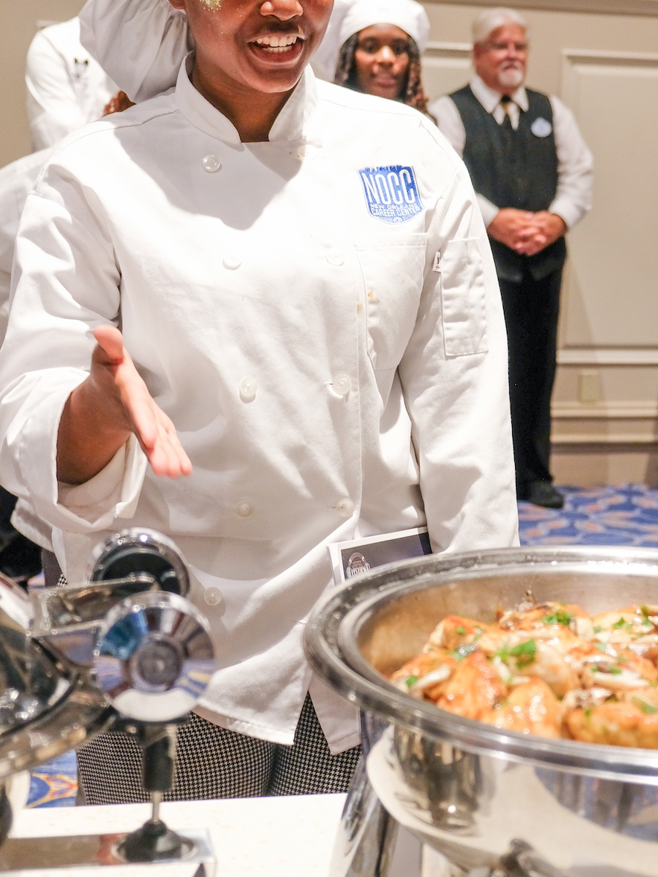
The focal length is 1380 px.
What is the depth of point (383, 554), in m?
1.312
